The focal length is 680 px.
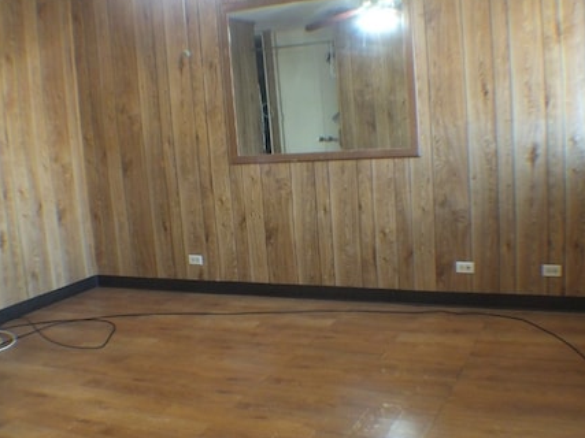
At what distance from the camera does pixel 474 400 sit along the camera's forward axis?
3040 millimetres

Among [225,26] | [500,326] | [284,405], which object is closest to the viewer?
[284,405]

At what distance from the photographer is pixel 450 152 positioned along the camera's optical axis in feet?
14.5

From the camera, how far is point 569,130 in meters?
4.11

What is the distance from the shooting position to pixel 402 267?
4679 mm

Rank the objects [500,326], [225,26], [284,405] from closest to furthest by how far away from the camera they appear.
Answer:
[284,405]
[500,326]
[225,26]

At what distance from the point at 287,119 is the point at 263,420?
8.07 feet

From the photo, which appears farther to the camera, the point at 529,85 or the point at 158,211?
the point at 158,211

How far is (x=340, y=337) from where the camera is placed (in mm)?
4090

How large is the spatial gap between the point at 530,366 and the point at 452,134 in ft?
5.41

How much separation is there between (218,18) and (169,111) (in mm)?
812

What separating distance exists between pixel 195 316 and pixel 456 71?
242 cm

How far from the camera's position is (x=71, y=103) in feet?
18.5

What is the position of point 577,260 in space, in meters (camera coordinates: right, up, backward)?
(1.78, -0.26, -4.19)

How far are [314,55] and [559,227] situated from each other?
1973 mm

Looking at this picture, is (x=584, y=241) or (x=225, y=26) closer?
(x=584, y=241)

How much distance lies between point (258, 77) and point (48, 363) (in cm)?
239

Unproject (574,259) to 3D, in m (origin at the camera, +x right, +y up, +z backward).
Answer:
(1.76, -0.25, -4.19)

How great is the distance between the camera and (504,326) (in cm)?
405

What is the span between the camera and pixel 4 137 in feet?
16.6

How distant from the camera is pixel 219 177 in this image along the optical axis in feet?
17.1

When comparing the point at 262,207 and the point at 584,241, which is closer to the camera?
the point at 584,241

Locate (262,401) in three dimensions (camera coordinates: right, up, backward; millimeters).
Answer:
(-144, -874, -3209)
